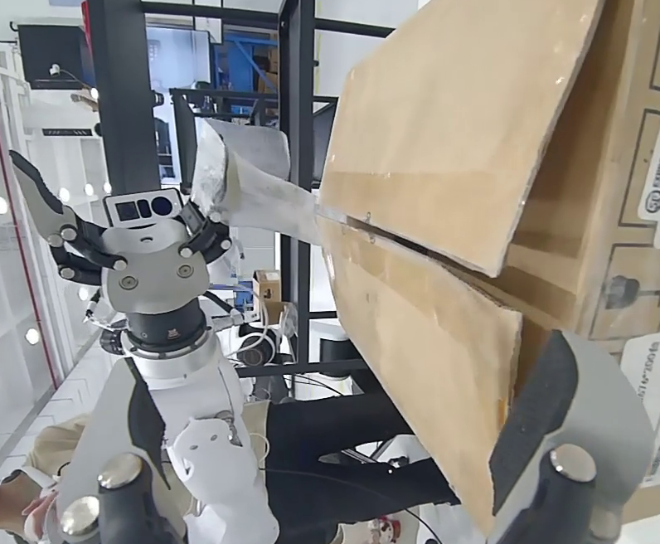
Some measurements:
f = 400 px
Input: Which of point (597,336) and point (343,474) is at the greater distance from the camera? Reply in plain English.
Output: Point (343,474) is more distant.
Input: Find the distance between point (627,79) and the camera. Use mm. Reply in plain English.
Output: About 104 millimeters.
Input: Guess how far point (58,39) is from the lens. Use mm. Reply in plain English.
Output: It's roughly 2963 millimeters from the lens.
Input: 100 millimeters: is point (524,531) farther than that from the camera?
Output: No
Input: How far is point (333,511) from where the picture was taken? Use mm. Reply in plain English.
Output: About 928 millimeters from the camera.
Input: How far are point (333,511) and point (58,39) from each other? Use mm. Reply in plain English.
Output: About 3561 millimeters, straight-line.
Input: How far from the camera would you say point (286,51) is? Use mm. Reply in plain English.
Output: Maybe 959 millimeters.
